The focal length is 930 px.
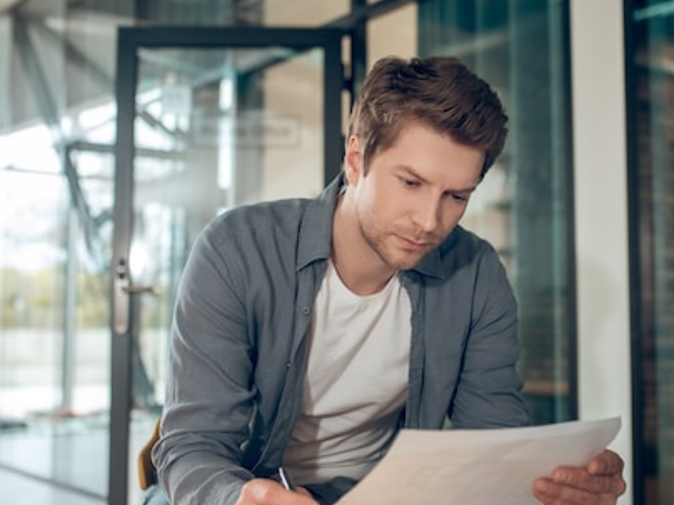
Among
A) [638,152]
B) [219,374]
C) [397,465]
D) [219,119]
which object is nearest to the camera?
[397,465]

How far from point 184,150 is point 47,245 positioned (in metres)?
2.28

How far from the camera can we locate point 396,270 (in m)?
1.52

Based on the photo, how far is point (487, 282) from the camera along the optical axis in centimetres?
153

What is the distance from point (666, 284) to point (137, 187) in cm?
237

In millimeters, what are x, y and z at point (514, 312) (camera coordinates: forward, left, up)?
(1526, -294, -99)

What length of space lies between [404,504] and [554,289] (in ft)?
6.28

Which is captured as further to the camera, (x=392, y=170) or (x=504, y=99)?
(x=504, y=99)

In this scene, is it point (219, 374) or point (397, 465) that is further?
point (219, 374)

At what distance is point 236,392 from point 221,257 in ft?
0.70

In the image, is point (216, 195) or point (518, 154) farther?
point (216, 195)

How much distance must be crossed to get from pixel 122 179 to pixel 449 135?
2347mm

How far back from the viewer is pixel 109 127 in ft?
15.9

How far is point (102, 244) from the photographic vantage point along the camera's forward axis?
5.02 meters

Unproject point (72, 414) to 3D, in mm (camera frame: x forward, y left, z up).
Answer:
(5288, 1484, -910)

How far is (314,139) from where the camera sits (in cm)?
361

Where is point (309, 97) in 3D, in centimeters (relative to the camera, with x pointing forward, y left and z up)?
(361, 11, 60)

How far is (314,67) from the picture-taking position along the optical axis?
3581mm

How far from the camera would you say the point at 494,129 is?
1.32m

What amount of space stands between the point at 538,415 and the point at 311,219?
150cm

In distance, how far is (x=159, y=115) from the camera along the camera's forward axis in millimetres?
3807

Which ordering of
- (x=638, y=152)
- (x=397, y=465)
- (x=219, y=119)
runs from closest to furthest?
(x=397, y=465) → (x=638, y=152) → (x=219, y=119)

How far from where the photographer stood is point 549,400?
8.85ft
